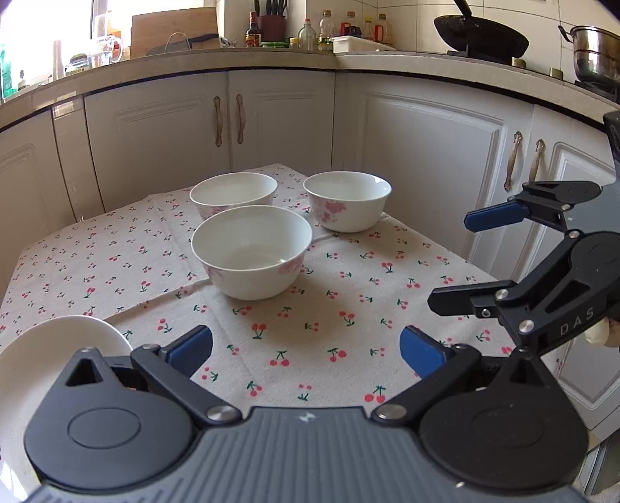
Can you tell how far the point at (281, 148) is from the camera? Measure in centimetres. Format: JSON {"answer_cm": 84.4}
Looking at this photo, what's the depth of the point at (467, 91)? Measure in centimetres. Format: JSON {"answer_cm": 50.7}
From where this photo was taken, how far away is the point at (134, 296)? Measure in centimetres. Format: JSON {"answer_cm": 25.8}
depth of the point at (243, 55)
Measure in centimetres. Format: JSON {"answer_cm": 57.5}
